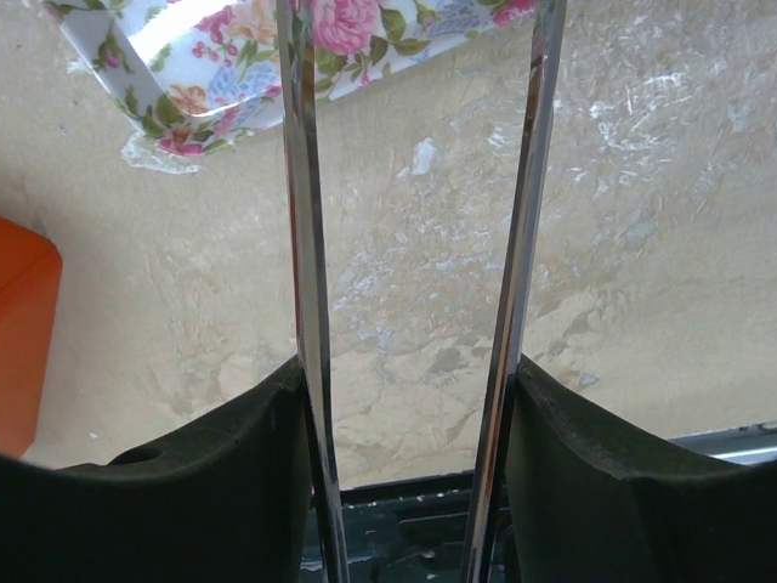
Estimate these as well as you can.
Which half of the photo could be discarded by mistake without losing the part of the floral tray @ <181, 57>, right or left? right
Turning the image 90 degrees clockwise, in which half would the floral tray @ <181, 57> land, top or bottom? top
